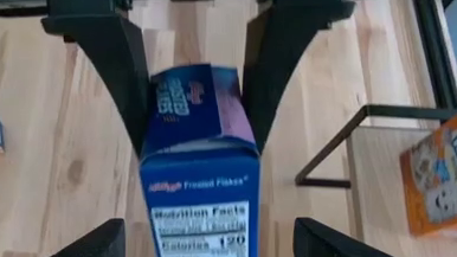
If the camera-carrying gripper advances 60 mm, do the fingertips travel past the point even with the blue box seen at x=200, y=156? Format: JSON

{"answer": true}

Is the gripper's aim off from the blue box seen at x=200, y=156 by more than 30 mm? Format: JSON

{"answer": false}

